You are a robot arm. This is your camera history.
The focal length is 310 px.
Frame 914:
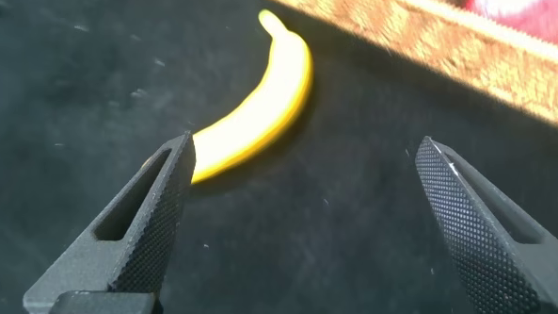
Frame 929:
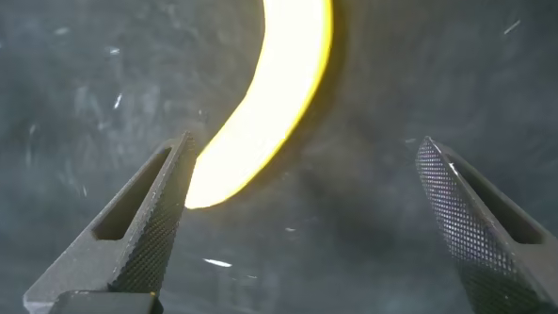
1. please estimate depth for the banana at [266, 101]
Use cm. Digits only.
17.8
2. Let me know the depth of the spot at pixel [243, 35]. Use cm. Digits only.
18.4
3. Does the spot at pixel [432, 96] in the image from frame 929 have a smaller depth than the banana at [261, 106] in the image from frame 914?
Yes
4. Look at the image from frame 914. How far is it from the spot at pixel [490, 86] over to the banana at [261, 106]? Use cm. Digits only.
17.9
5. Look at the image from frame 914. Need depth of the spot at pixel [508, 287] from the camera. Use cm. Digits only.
7.3
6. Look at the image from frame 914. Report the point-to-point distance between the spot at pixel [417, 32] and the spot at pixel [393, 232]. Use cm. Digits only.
15.1
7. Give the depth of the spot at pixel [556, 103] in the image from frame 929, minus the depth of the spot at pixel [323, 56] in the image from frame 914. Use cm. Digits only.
-10.6
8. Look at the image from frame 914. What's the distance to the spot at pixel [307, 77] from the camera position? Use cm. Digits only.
24.8
